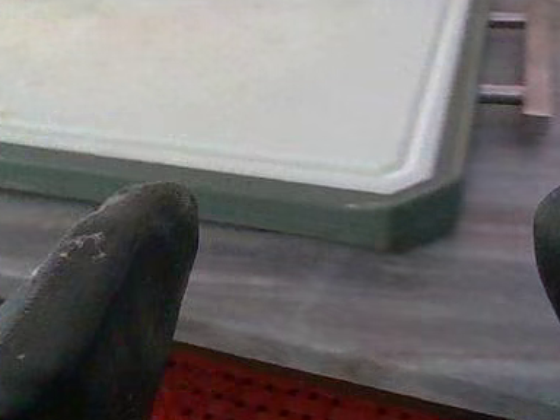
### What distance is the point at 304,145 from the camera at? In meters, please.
approx. 0.225 m

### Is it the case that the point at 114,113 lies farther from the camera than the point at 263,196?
yep

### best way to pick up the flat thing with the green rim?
Grip it by the rim with one finger above and one below, and keep it level as you lift.

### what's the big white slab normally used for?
Chopping food, it looks like a cutting board.

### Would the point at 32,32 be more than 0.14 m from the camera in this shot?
yep

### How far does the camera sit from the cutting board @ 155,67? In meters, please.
approx. 0.293 m

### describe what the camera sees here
A white board with a green edge lies on a grey streaked surface, with dark gripper fingers at the left and right, something red with dark holes at the bottom and a metal rack-like part at the top right.

